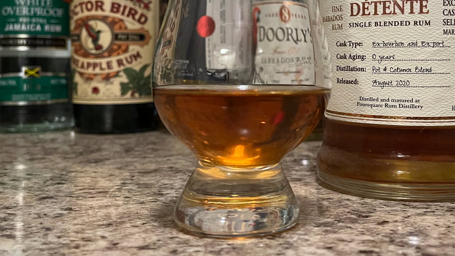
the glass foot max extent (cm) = 4.0
